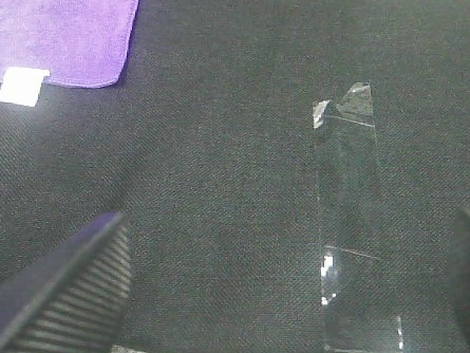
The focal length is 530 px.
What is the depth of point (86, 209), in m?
0.335
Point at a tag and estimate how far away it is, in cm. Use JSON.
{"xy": [22, 86], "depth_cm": 38.3}
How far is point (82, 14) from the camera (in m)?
0.421
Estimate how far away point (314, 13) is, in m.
0.420
